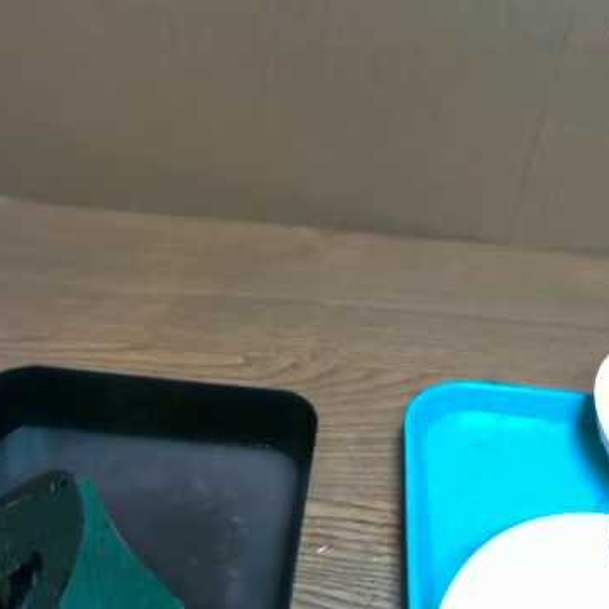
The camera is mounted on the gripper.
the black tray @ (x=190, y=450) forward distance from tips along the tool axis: 17.7 cm
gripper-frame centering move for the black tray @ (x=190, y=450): left by 9.1 cm / down by 14.3 cm
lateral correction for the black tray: left
